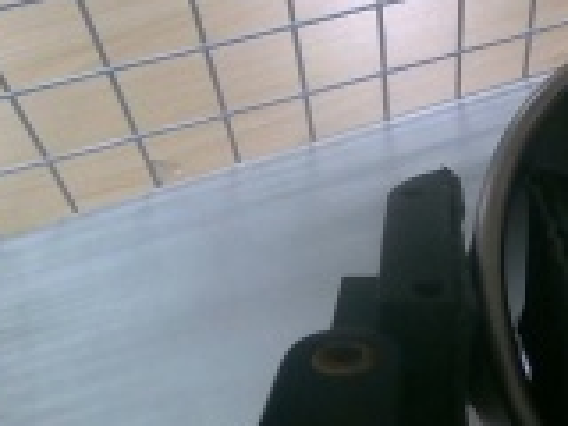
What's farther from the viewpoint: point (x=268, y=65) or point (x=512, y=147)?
point (x=268, y=65)
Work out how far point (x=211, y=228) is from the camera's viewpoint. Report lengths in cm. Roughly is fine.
23
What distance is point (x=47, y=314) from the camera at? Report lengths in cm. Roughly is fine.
22
